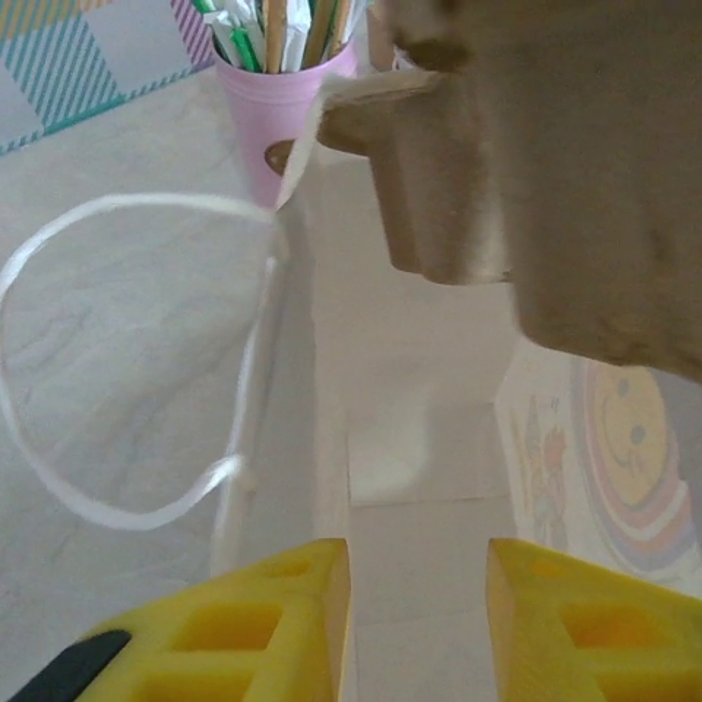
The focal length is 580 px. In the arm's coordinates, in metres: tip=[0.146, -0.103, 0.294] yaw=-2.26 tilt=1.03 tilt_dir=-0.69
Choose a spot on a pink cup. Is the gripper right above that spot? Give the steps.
Pink cup: pixel (269, 103)
Going straight down, the gripper lands at: (411, 680)
Error right in the picture ≈ -0.099 m
Error up in the picture ≈ 0.341 m
Picture right, in the arm's axes = (cos(yaw), sin(yaw)) = (cos(-2.26), sin(-2.26)) = (-0.636, -0.772)
Picture up, in the arm's axes = (-sin(yaw), cos(yaw)) = (0.772, -0.636)
Move = error right × picture right + error up × picture up = -0.099 × (-0.636, -0.772) + 0.341 × (0.772, -0.636) = (0.326, -0.140) m
Goal = tip + move = (0.146, -0.103) + (0.326, -0.140) = (0.472, -0.243) m
Distance to move = √(0.326² + (-0.140)²) = 0.355 m
Lined up (within 0.02 m)? 0.355 ≥ 0.02, so no
